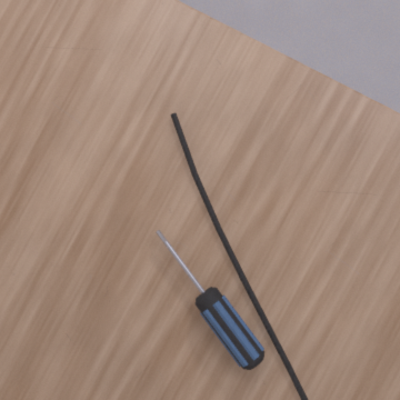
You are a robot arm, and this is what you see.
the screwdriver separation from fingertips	23.9 centimeters.
